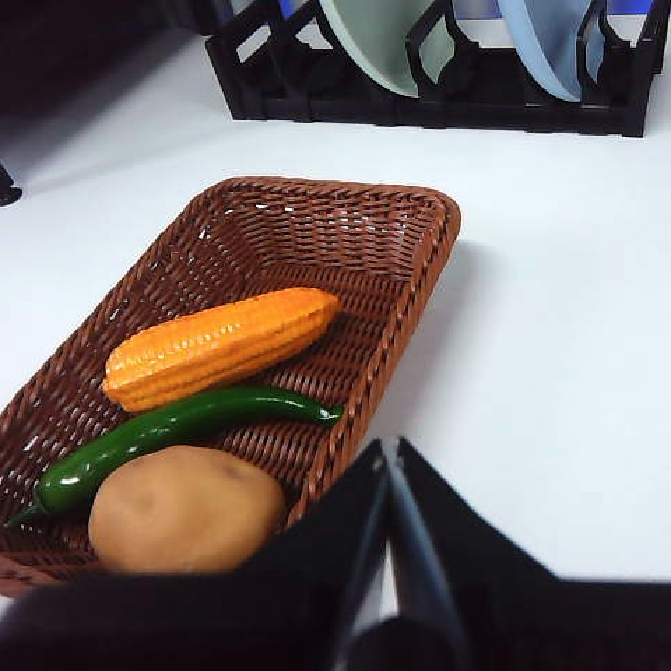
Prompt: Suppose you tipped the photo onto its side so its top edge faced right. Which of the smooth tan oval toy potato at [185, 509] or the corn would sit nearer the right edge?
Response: The corn.

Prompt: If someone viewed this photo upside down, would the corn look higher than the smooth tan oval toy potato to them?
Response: No.

